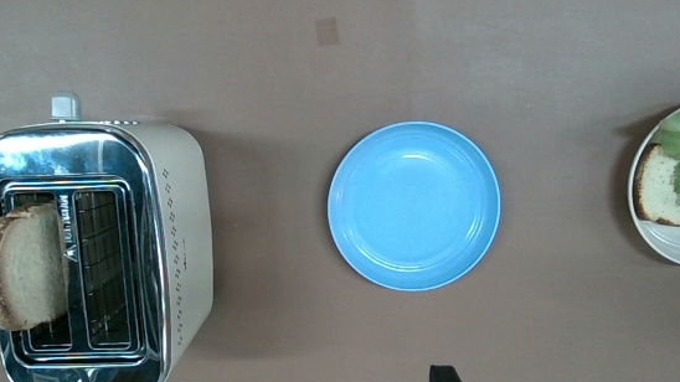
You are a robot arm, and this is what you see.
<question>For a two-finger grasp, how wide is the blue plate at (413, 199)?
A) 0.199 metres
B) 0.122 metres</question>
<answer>A) 0.199 metres</answer>
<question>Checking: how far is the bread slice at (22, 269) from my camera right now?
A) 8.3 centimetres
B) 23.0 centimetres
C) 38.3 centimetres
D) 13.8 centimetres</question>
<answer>C) 38.3 centimetres</answer>
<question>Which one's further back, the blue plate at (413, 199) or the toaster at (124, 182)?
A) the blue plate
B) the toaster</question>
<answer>A) the blue plate</answer>
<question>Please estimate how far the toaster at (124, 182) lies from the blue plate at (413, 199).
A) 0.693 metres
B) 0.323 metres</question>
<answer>B) 0.323 metres</answer>
